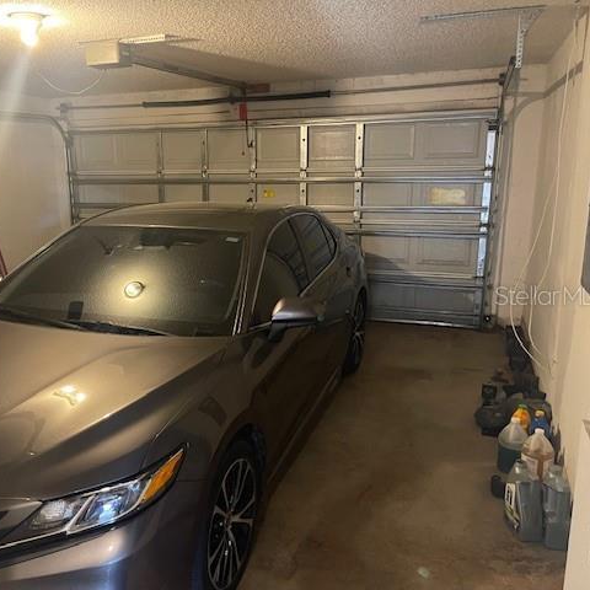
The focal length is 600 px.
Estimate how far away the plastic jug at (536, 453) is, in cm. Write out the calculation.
Opposite edges: (538, 428), (541, 479)
True size ≈ 23.3 cm
Apparent size = sqrt((541 - 538)^2 + (479 - 428)^2) = 51 px
Distance from the camera = focal length * true size / apparent size = 600 * 23.3 / 51 = 274.1 cm
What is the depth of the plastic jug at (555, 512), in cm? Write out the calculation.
Opposite edges: (557, 465), (557, 550)
True size ≈ 36.0 cm
Apparent size = 550 - 465 = 85 px
Distance from the camera = focal length * true size / apparent size = 600 * 36.0 / 85 = 254.1 cm
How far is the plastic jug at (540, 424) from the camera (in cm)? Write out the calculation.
Opposite edges: (544, 410), (544, 435)
True size ≈ 12.8 cm
Apparent size = 435 - 410 = 25 px
Distance from the camera = focal length * true size / apparent size = 600 * 12.8 / 25 = 307.2 cm
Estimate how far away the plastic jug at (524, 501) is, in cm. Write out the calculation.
Opposite edges: (522, 460), (522, 540)
True size ≈ 34.7 cm
Apparent size = 540 - 460 = 80 px
Distance from the camera = focal length * true size / apparent size = 600 * 34.7 / 80 = 260.2 cm
